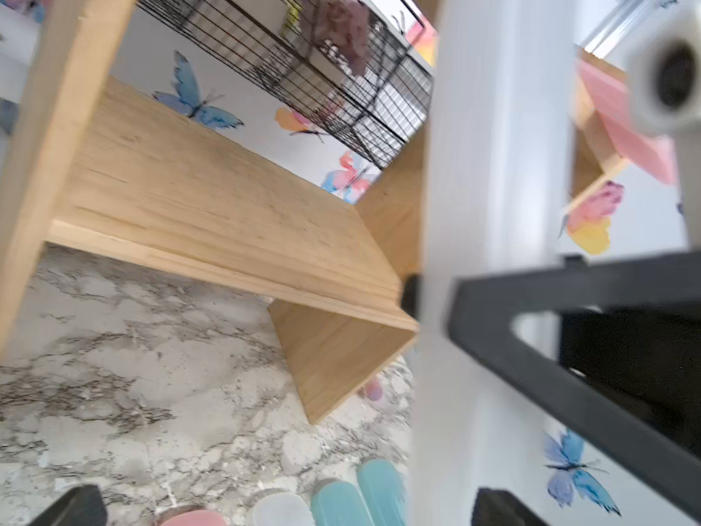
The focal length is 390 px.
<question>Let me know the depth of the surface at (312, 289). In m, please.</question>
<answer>0.323 m.</answer>
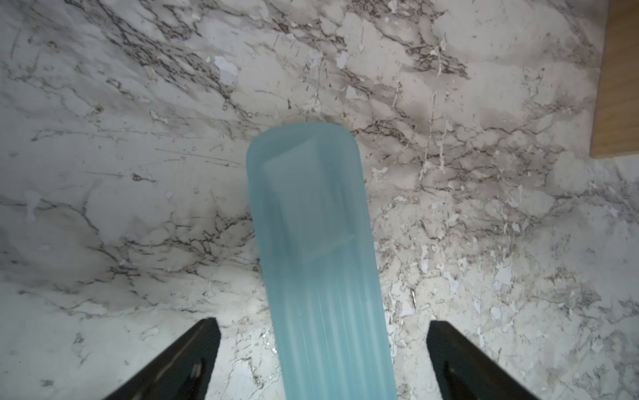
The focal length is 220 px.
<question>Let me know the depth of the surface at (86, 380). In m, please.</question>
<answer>0.121 m.</answer>
